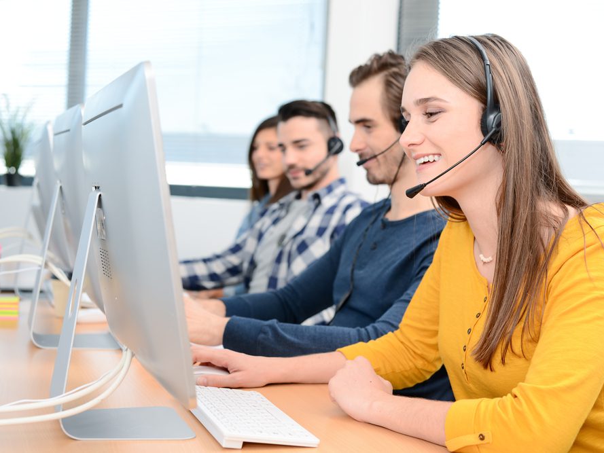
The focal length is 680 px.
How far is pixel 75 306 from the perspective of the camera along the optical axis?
36.4 inches

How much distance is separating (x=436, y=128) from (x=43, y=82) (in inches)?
130

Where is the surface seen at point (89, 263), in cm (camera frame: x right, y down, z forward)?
(-32, 6, 102)

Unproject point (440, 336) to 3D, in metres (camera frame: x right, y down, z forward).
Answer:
(0.24, 0.19, 1.18)

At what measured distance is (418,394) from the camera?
54.3 inches

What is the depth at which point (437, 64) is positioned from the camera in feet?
3.54

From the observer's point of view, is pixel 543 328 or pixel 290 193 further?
pixel 290 193

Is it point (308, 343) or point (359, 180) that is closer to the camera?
point (308, 343)

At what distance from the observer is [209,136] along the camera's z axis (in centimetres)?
354

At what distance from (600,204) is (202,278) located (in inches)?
80.9

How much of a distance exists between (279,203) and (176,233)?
67 cm

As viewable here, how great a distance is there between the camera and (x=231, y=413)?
3.03ft

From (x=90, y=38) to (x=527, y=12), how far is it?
91.3 inches

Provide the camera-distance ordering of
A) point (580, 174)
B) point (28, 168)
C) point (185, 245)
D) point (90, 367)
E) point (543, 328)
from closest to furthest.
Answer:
point (543, 328), point (90, 367), point (580, 174), point (185, 245), point (28, 168)

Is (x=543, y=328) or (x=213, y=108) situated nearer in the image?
(x=543, y=328)

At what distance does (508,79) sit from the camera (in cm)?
103

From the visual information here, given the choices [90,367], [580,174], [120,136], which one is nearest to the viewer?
[120,136]

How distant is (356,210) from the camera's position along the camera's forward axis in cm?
235

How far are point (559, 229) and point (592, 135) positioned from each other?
6.15ft

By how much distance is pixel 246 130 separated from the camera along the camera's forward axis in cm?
351

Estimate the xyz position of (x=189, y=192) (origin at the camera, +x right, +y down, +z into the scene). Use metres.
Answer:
(-0.60, -0.18, 3.59)

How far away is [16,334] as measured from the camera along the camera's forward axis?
5.02 ft

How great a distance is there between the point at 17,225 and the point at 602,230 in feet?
10.8
